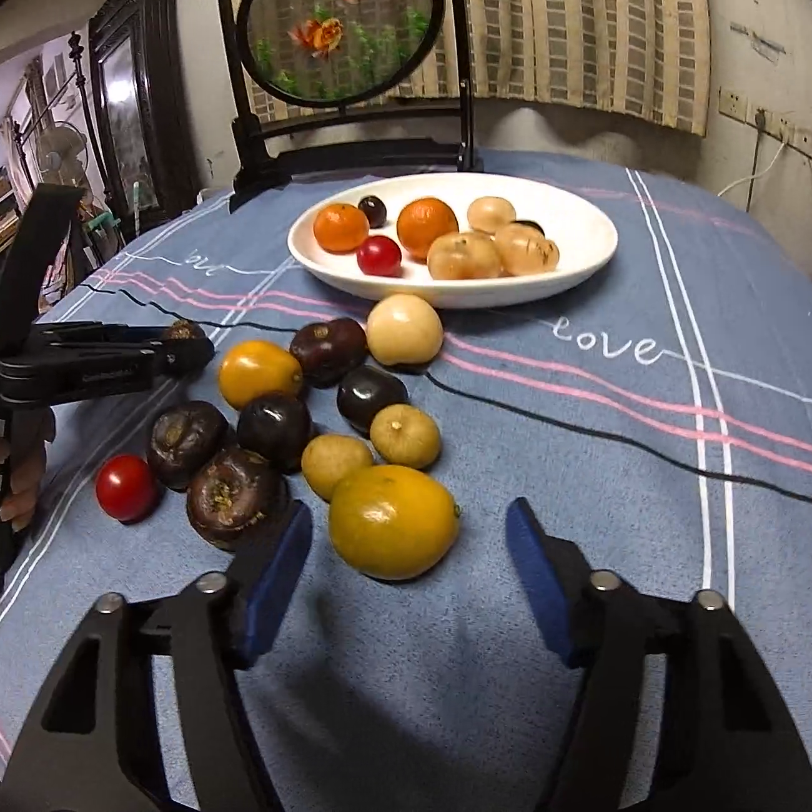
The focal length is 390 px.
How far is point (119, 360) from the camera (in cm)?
13.9
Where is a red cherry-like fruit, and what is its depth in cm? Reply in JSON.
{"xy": [378, 258], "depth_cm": 23.2}
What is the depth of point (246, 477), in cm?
13.7
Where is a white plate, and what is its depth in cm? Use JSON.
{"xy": [583, 232], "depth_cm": 26.2}
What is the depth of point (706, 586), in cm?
9.8
